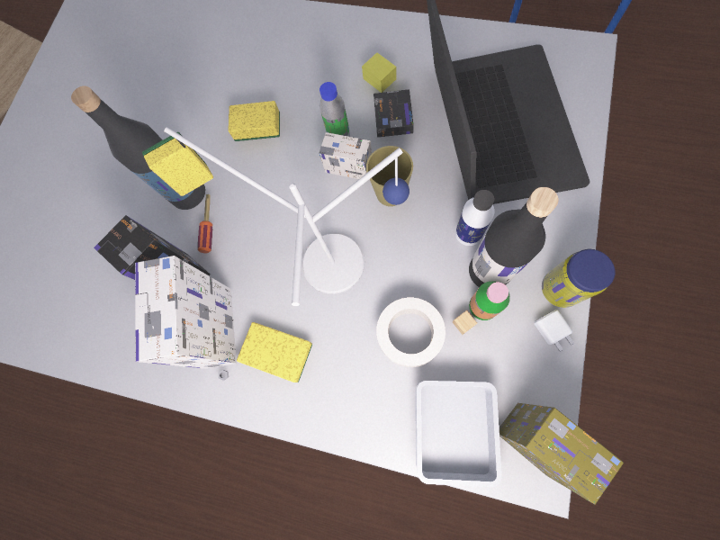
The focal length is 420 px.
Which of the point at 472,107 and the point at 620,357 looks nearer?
the point at 472,107

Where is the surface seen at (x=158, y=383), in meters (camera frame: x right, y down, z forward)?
(-0.366, 0.207, 0.764)

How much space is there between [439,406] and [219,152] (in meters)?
0.667

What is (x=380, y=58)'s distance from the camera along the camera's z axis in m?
0.868

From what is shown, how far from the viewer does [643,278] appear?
5.218 ft

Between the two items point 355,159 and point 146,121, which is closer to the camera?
point 355,159

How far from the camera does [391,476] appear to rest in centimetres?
148.5

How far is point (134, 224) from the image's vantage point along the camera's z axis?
2.084ft

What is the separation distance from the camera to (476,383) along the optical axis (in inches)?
25.97

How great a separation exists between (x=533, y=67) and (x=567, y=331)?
0.539 meters

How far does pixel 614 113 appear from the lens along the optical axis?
1.786 metres

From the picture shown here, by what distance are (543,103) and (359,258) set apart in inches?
18.97

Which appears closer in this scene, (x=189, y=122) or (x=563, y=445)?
(x=563, y=445)

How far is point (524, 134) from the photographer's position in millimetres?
819

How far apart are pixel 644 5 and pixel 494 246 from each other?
2.098m

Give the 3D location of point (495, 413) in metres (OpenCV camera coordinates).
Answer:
(0.208, 0.221, 0.646)

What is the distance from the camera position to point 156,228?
2.789ft
